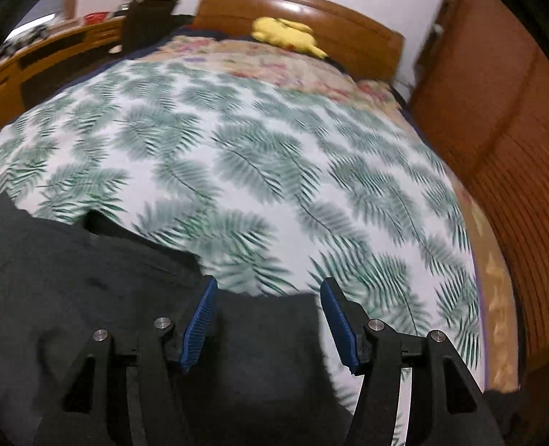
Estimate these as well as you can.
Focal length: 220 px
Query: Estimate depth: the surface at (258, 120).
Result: 408 mm.
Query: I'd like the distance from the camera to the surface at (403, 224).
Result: 310 mm.
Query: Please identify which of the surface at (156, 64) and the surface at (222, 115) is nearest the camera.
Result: The surface at (222, 115).
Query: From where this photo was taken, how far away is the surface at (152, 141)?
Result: 303 mm.
